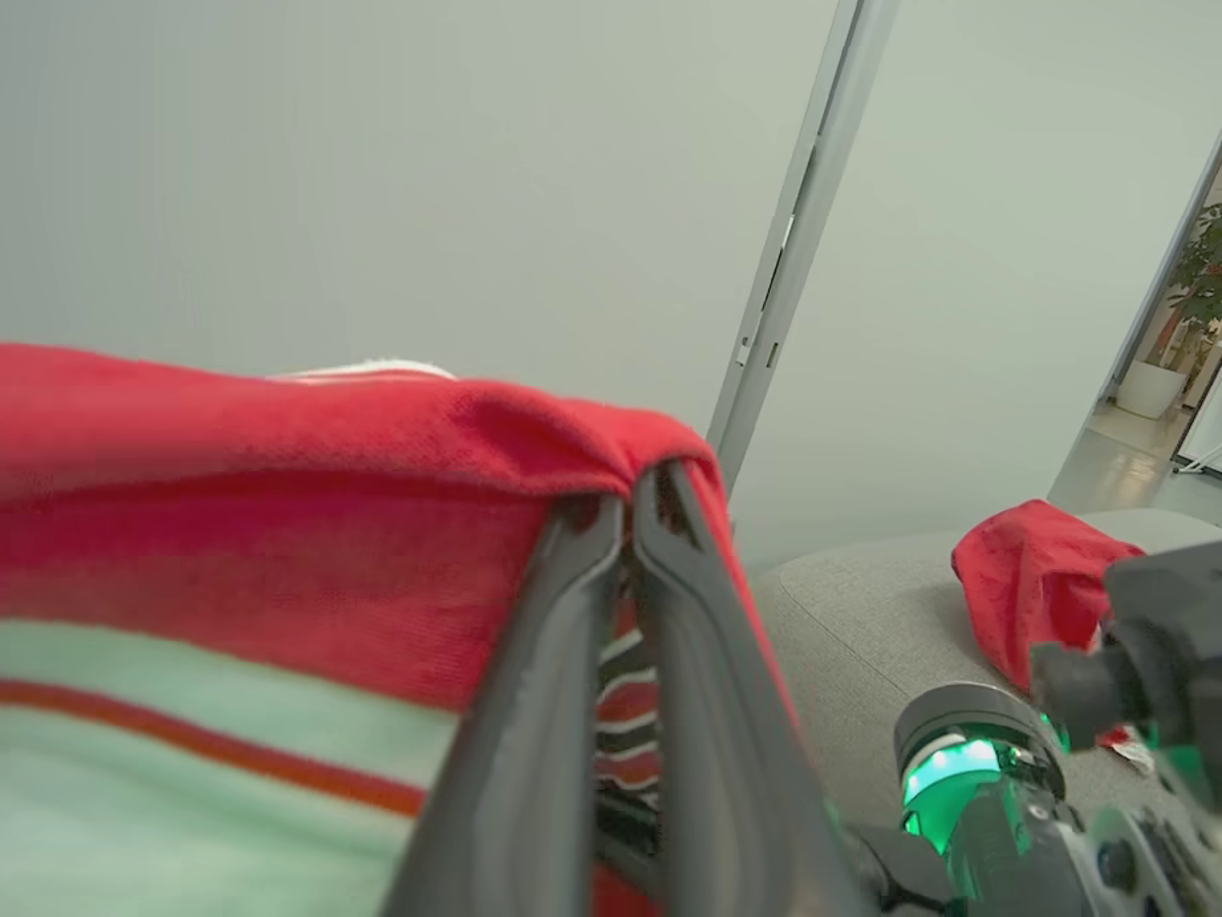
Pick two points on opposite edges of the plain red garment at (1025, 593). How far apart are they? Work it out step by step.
Physical size ≈ 12.9 cm
Endpoints: (989, 657), (1070, 515)
Size in the image = √((1070 - 989)² + (657 - 515)²) = 163 px
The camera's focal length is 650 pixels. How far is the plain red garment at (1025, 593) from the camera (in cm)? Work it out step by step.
Distance = focal length × physical size / size in the image = 650 × 12.9 / 163 = 51.4 cm
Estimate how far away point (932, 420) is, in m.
1.069
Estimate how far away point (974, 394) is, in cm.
109.5
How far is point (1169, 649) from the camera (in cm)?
9.8
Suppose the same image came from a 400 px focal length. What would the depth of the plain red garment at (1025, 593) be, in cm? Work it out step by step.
Distance = focal length × physical size / size in the image = 400 × 12.9 / 163 = 31.7 cm
